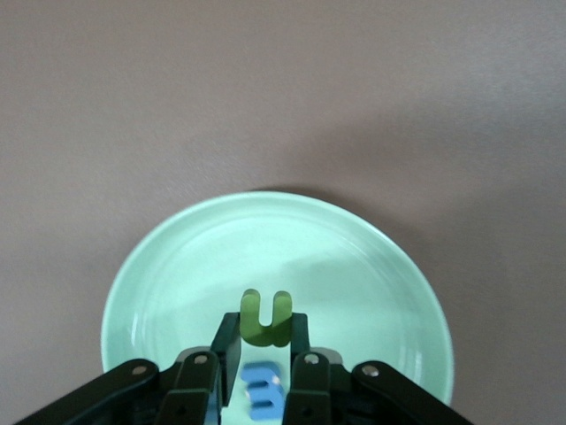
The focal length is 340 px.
how far away is pixel (511, 317) from the camera in this shot
Use metres. about 0.202 m
depth check: pixel (5, 211) vs pixel (481, 34), which is farther pixel (5, 211)
How far away does pixel (251, 189) sit from the point where this was shot? Use metres. about 0.207 m
Straight-line distance, pixel (5, 211) to pixel (443, 191)? Use metres. about 0.279 m
What's the camera's distance to pixel (214, 270)? Use metres. about 0.212 m
Distance of pixel (443, 191) from the lens? Use metres. about 0.195 m
Would you say pixel (175, 387) sits under 0.04 m away from the camera? nope
